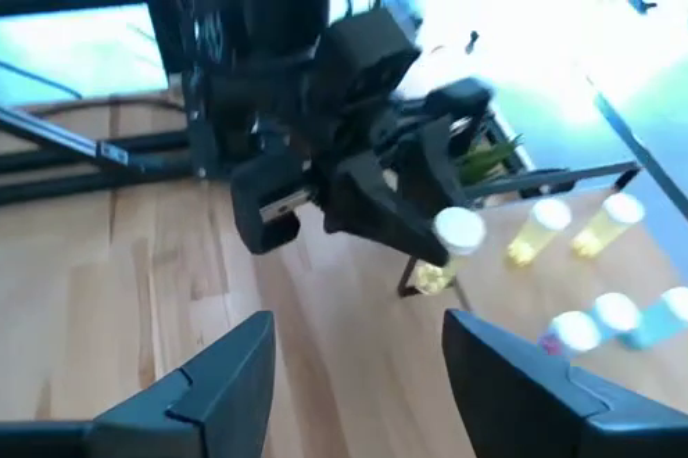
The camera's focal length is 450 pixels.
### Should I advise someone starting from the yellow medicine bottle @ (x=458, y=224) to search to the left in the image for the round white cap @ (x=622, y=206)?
No.

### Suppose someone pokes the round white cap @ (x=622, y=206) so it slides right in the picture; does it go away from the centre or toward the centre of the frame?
Away from the centre.

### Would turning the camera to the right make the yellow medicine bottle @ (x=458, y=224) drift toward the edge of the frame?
No.

